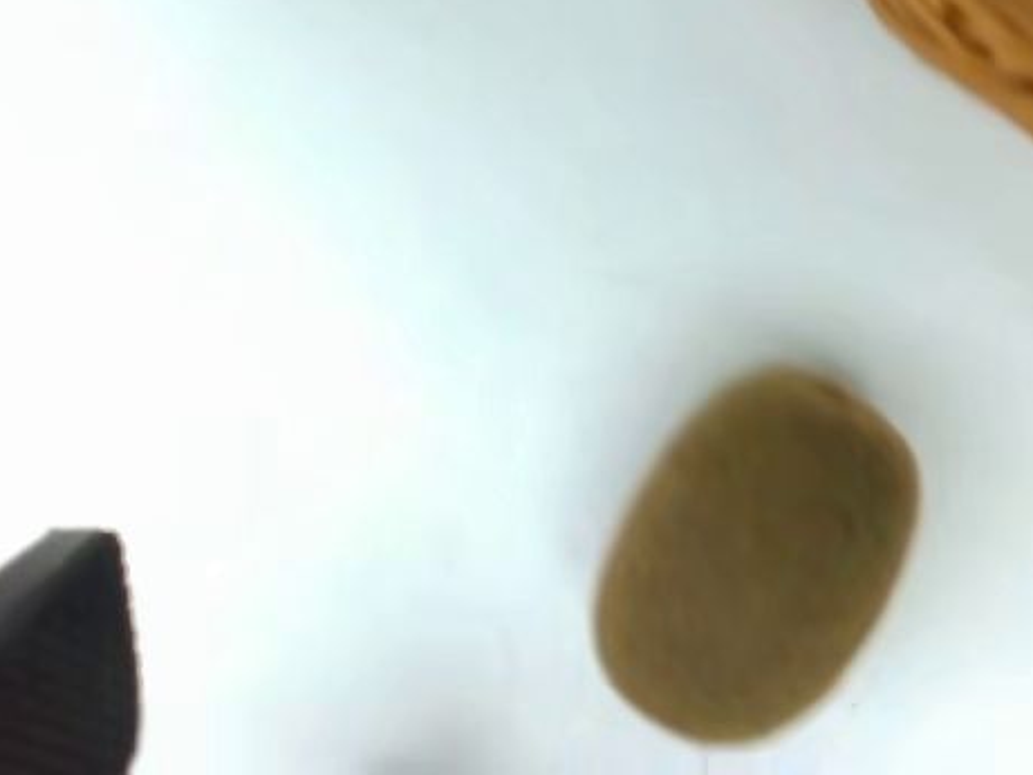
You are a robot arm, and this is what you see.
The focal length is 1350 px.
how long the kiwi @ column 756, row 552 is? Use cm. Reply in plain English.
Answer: I'd guess 8.1 centimetres.
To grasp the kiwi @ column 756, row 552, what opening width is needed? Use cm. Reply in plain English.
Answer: That'd be about 5.6 centimetres.
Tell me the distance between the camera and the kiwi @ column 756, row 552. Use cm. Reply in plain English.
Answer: The depth is 27.8 centimetres.
